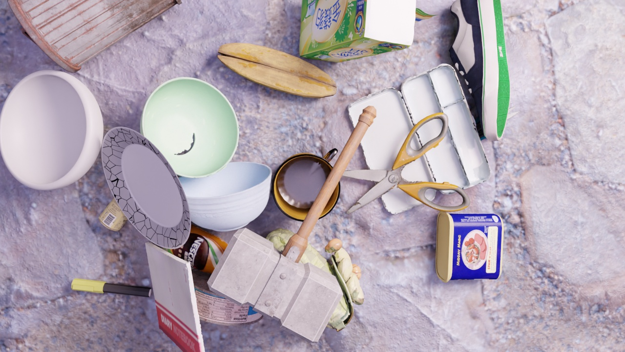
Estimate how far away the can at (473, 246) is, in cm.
75.2
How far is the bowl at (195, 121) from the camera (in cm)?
68.4
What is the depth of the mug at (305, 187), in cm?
70.5
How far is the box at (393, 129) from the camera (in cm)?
73.8
